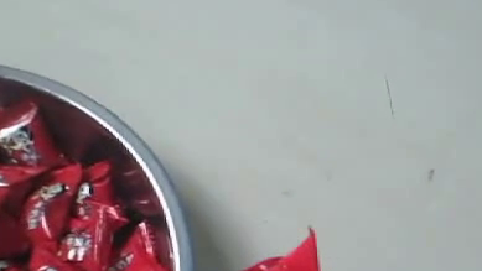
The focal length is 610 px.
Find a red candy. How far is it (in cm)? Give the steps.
Position in the image: (17, 133)
Opposite edges: (4, 113), (29, 165)
Span in the image = √((29 − 4)² + (165 − 113)²) = 58 px
Actual span ≈ 2.8 cm
Distance = focal length × actual span / span in the image = 610 × 2.8 / 58 = 29.4 cm
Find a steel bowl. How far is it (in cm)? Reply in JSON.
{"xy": [88, 133], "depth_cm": 29.3}
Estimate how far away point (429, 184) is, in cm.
33.8
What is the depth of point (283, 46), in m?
0.38
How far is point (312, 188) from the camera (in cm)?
32.8
